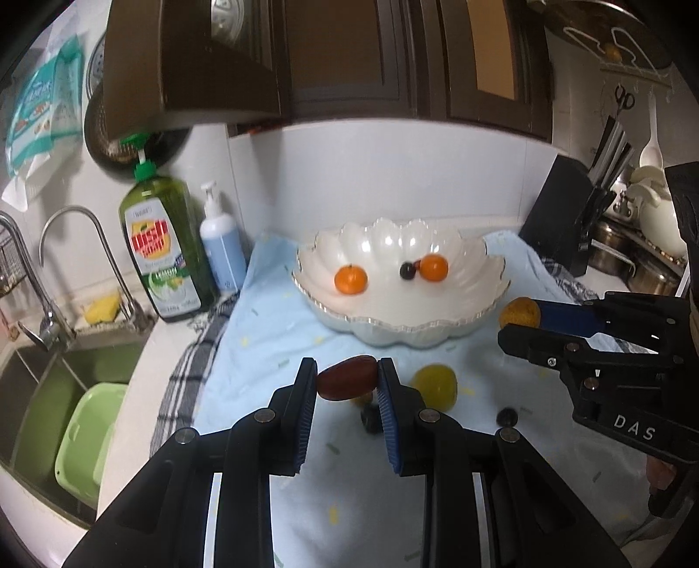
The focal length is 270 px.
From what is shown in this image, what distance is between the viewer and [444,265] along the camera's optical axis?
0.387 m

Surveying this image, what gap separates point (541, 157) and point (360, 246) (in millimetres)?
492

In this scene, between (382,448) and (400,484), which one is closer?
(400,484)

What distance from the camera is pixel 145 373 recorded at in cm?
28.2

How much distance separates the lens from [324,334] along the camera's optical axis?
327mm

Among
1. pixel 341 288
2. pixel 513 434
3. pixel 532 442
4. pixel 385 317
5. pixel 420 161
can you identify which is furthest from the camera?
pixel 420 161

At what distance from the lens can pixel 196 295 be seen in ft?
1.193

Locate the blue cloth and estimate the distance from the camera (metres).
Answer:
[262, 332], 0.337 metres

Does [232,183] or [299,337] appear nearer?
[299,337]

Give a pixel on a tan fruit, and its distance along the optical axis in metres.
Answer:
(519, 312), 0.130 metres

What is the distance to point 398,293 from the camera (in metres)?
0.384

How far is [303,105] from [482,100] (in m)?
0.386

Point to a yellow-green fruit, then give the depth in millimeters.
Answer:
(435, 387), 210 millimeters

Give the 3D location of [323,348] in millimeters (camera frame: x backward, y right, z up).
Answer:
(-306, -27, -59)

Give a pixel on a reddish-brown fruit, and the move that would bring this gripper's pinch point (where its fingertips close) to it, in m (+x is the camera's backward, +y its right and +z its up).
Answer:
(347, 382), offset (0.015, 0.001, -0.003)

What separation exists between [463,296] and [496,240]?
216 millimetres

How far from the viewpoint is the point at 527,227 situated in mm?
481

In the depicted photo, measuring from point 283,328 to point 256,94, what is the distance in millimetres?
295

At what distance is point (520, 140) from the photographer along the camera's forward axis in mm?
412

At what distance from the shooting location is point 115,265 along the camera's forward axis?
0.314m

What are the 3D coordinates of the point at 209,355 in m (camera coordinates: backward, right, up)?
(-0.300, -0.171, -0.072)
